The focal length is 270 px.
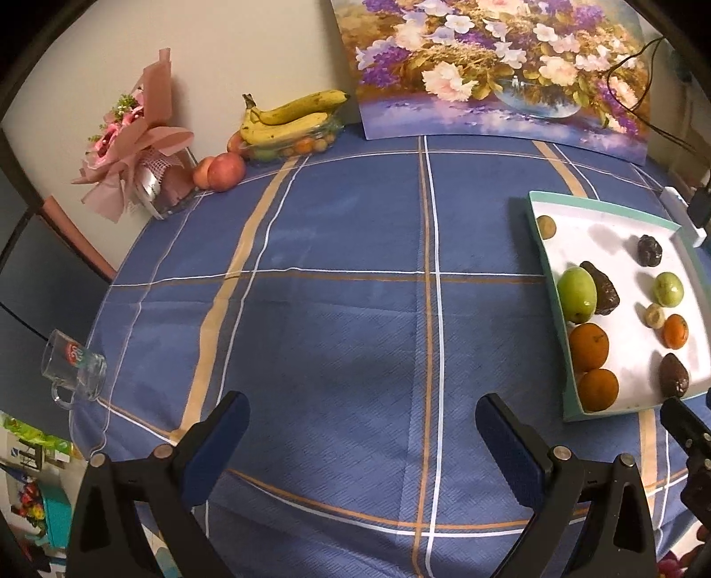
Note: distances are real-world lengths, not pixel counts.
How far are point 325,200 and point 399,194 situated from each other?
0.316 ft

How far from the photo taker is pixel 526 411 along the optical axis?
0.166 metres

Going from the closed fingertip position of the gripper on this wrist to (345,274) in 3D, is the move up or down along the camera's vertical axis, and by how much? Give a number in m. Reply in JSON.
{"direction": "up", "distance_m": 0.071}

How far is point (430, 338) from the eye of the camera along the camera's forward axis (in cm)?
21.4

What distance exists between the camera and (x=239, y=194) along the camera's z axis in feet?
1.332

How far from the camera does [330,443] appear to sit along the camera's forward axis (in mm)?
189

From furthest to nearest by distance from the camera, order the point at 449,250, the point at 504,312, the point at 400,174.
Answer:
the point at 400,174 > the point at 449,250 > the point at 504,312

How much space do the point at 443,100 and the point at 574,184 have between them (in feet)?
0.779

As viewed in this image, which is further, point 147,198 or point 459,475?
point 147,198

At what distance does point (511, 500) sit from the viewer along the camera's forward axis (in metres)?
0.136

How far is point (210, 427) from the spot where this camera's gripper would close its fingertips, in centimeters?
7.4

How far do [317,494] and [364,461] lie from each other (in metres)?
0.045

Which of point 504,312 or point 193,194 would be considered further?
point 193,194

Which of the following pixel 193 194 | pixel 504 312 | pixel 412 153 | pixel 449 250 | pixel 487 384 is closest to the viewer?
pixel 487 384

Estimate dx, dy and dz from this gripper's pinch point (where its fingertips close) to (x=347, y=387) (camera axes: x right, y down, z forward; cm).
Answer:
(-0.9, 2.5, 7.8)

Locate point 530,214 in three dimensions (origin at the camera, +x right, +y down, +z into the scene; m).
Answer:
(0.177, -0.101, 0.229)

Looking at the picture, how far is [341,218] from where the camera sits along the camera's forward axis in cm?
30.5

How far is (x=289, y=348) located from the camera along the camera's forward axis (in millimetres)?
237

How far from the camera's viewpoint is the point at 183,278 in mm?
330

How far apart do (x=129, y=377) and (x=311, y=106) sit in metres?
0.508

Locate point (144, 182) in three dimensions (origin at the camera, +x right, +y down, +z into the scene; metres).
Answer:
(-0.386, -0.233, 0.332)

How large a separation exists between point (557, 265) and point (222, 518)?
0.389 metres

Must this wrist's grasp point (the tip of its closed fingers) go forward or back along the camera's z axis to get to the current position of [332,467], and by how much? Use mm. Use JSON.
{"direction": "forward", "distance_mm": 48}

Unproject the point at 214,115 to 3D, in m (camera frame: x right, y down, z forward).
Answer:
(-0.324, -0.441, 0.427)

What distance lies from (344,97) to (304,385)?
0.437 m

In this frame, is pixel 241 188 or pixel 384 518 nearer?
pixel 384 518

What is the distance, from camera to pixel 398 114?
14.02 inches
